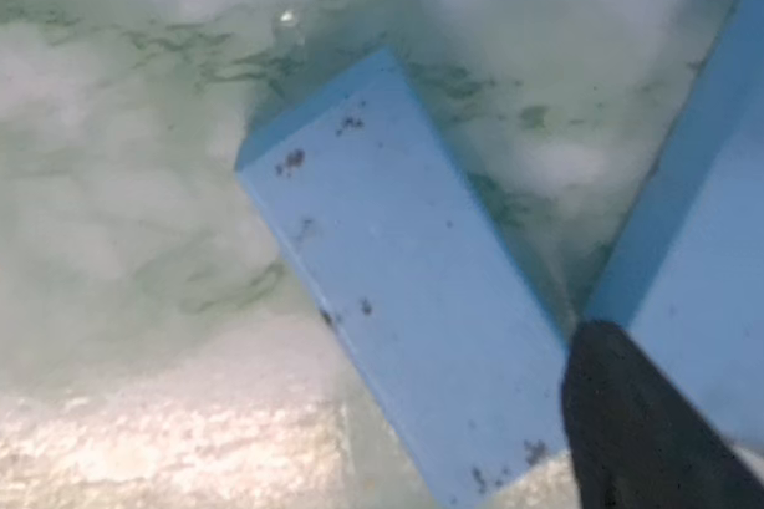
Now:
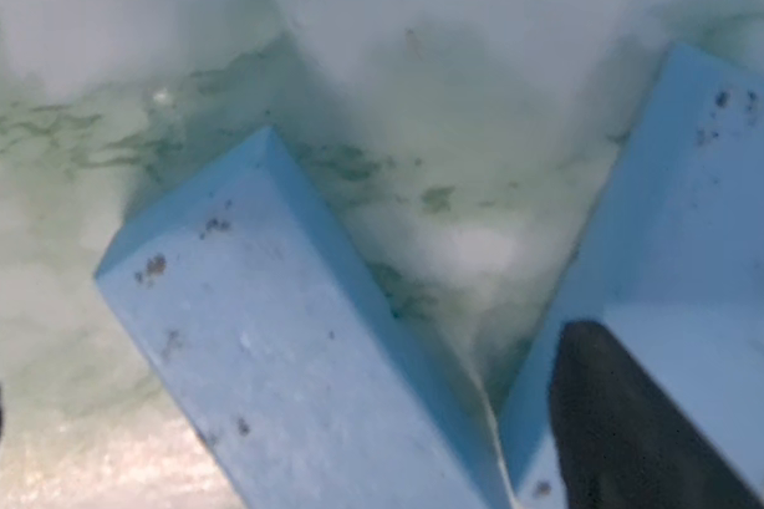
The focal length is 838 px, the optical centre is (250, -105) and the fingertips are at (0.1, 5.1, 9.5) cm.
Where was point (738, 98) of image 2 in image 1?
out of view
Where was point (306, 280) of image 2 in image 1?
[430, 175]
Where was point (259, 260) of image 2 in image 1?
[388, 156]
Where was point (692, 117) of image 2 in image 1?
out of view
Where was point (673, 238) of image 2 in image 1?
[752, 146]
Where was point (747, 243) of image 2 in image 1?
out of view
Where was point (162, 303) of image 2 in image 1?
[298, 192]
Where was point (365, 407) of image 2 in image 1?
[475, 293]
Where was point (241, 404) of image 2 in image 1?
[365, 287]
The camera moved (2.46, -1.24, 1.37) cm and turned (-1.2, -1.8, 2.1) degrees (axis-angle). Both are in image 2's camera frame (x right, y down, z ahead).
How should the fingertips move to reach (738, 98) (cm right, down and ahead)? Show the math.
Match in image 1: out of view, so can't triangulate
Depth by eye ≈ 10.4 cm
Right of the camera = (x − centre x) × depth / focal length = (738 − 250) × 10.4 / 838 = 6.1 cm
Down from the camera = (y − centre y) × depth / focal length = (98 − (-105)) × 10.4 / 838 = 2.5 cm
Offset = (right, down, depth) − fingertips = (6.1, 2.5, 10.4) − (0.1, 5.1, 9.5) = (6.0, -2.6, 0.9) cm
Between the fingers? no
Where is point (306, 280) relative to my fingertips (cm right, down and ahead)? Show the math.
Match in image 1: (430, 175)
Lens distortion: small
With the camera's turn undone = (430, 175) rotated by (1.2, 1.8, -2.1) degrees = (466, 150)
Parallax in x = 466 − 306 = 160 px
Pixels from centre = 466 − 250 = 216 px
Depth = (focal length × move right − pixels from centre × move ahead) / parallax = (838 × 2.46 − 216 × 1.37) / 160 = (2061.48 − 295.92) / 160 = 1765.56 / 160 = 11.0 cm
Right of the camera ≈ 0.7 cm
Down from the camera ≈ 4.7 cm
Offset = (right, down, depth) − fingertips = (0.7, 4.7, 11.0) − (0.1, 5.1, 9.5) = (0.6, -0.4, 1.5) cm
Between the fingers? maybe
